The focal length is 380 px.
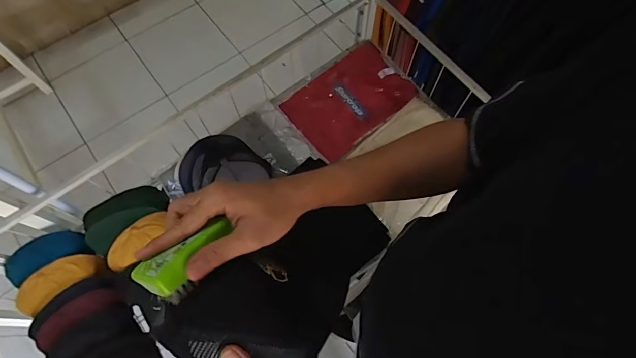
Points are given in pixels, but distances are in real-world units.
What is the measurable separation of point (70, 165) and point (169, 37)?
29.56 inches

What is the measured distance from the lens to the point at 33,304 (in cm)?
85.7

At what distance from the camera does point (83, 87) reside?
68.37 inches

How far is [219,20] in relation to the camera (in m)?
1.925

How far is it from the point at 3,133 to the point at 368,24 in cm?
150.3

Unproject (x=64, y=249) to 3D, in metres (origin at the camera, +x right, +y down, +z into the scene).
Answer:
(-0.617, 0.172, 0.932)

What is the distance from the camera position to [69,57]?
6.027 ft

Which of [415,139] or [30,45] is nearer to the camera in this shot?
[415,139]

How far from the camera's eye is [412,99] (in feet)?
3.704

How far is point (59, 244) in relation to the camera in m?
0.928

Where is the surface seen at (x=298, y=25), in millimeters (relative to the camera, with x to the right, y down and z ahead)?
(-99, -780, 1945)

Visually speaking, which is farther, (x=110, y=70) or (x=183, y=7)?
(x=183, y=7)

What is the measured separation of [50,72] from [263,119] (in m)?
1.358

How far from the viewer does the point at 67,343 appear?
81.1 cm

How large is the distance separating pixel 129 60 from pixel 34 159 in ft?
1.979

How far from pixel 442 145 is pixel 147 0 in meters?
1.976

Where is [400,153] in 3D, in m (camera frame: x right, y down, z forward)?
(0.092, -0.028, 0.429)

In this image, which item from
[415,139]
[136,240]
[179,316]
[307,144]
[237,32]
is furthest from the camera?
[237,32]

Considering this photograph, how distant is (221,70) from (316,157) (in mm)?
978

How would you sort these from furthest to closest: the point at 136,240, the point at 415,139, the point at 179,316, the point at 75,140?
the point at 75,140 → the point at 136,240 → the point at 415,139 → the point at 179,316

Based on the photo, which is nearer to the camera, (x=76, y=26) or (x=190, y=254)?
(x=190, y=254)

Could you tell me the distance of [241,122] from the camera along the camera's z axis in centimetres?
108.3

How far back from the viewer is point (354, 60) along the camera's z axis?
47.26 inches
